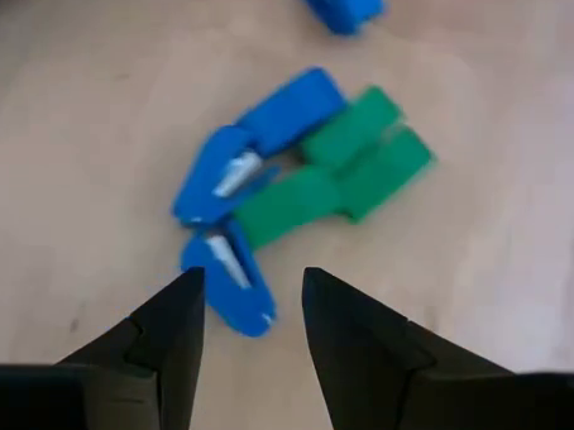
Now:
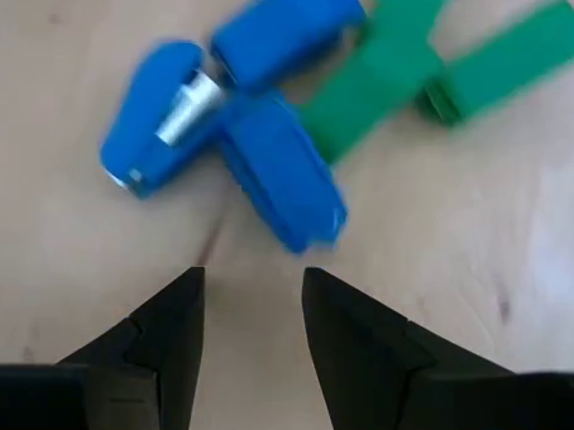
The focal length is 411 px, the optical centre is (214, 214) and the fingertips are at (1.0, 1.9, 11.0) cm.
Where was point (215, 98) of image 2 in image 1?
[256, 167]
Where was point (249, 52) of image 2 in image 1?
[268, 130]
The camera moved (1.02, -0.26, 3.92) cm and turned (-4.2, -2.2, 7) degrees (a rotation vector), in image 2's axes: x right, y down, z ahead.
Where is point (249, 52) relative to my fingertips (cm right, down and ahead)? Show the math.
In image 1: (268, 130)
Lens distortion: small
Without the rotation = (268, 130) rotated by (4.2, 2.2, -7) degrees = (272, 90)
Parallax in y = 90 − 52 = 38 px
Pixels from centre = 90 − 214 = -124 px
Depth = (focal length × move down − pixels from centre × move ahead) ÷ parallax = (411 × (-0.26) − (-124) × 3.92) ÷ 38 = (-106.86 − (-486.08)) ÷ 38 = 379.22 ÷ 38 = 10.0 cm
Right of the camera = (x − centre x) × depth ÷ focal length = (249 − 214) × 10.0 ÷ 411 = 0.9 cm
Down from the camera = (y − centre y) × depth ÷ focal length = (52 − 214) × 10.0 ÷ 411 = -3.9 cm
From the fingertips = (right, down, depth) − fingertips = (0.9, -3.9, 10.0) − (1.0, 1.9, 11.0) = (-0.1, -5.8, -1.0) cm
Between the fingers? no
